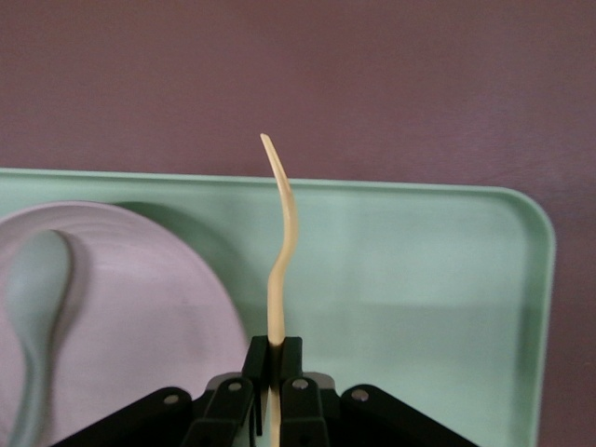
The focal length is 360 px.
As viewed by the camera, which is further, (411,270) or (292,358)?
(411,270)

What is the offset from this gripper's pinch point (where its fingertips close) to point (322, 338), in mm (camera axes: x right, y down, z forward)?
(25, 10, 58)

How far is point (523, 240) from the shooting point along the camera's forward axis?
0.689ft

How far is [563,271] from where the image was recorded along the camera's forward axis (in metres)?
0.21

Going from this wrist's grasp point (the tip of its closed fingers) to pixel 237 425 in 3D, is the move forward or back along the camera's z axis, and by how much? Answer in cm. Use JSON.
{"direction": "back", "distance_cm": 7.1}

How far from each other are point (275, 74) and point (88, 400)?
0.779ft

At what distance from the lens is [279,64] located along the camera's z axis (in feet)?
0.70

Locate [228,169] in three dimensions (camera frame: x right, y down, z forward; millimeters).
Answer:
(-44, -34, 221)

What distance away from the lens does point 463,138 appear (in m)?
0.21

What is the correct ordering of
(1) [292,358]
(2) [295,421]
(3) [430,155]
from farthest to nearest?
1. (3) [430,155]
2. (1) [292,358]
3. (2) [295,421]

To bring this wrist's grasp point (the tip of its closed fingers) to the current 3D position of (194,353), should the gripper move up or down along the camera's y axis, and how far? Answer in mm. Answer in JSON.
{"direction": "down", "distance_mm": 22}

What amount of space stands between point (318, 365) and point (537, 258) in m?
0.14

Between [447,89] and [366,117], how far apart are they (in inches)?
1.94

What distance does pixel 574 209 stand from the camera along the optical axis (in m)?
0.21

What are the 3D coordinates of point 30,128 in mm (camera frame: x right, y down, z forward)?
(-172, -62, 227)

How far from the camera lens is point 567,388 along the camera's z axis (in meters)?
0.22

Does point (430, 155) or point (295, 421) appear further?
point (430, 155)

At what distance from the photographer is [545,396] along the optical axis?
8.63 inches

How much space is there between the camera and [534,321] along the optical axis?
21.0cm

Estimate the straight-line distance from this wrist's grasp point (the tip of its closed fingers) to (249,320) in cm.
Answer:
6.4

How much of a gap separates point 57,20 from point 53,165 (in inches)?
3.49

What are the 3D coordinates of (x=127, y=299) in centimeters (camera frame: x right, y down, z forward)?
(-10.9, 4.7, 22.6)

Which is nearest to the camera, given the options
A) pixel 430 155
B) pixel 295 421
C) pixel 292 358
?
pixel 295 421

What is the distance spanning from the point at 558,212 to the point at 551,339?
0.08 m

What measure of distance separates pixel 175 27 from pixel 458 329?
0.822 ft

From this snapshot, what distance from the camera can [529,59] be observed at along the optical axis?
205 mm
